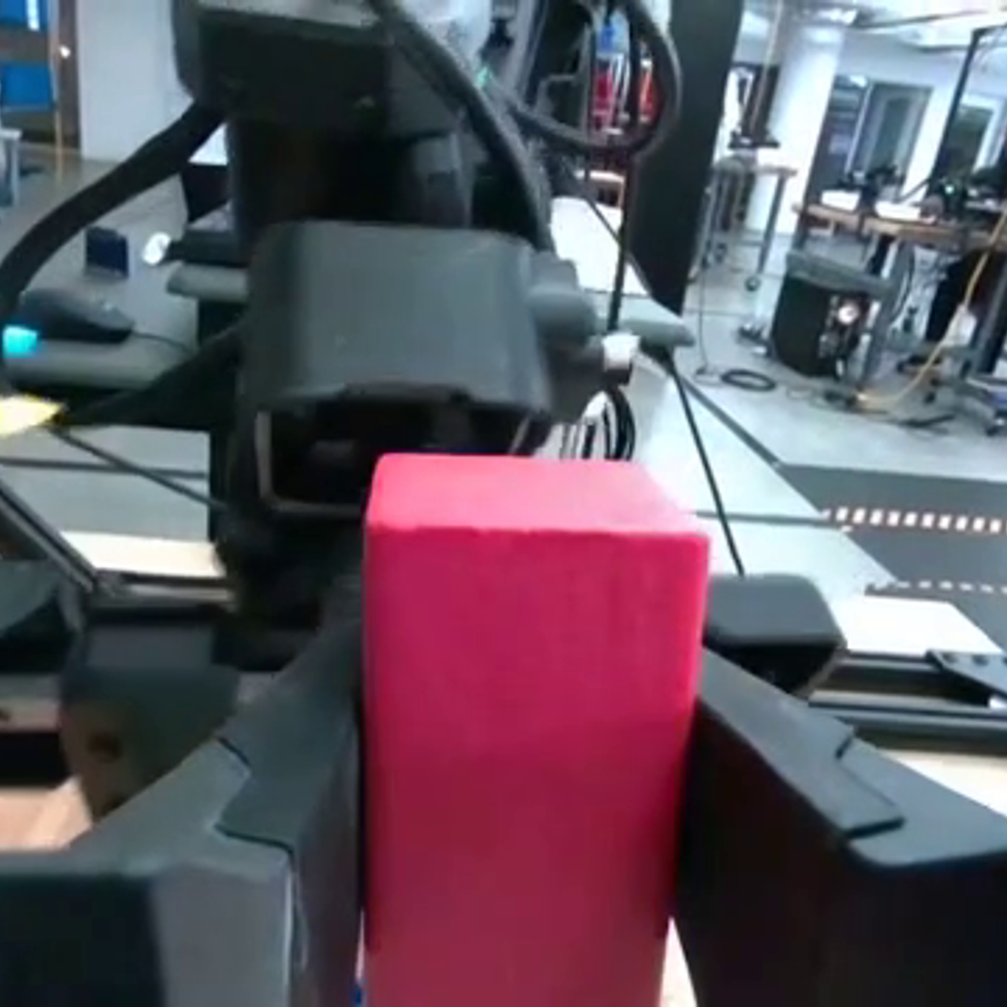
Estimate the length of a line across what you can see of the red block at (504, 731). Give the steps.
Actual size ≈ 2.9 cm
Edge pixels: (365, 731), (686, 731)
Size in the image = 686 - 365 = 321 px
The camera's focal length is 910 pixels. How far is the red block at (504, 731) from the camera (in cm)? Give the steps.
Depth = focal length · actual size / size in the image = 910 · 2.9 / 321 = 8.2 cm
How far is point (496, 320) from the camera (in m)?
0.139
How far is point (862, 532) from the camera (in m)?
2.998
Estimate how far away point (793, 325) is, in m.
4.702
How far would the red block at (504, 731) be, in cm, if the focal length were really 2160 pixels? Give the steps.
Depth = focal length · actual size / size in the image = 2160 · 2.9 / 321 = 19.5 cm
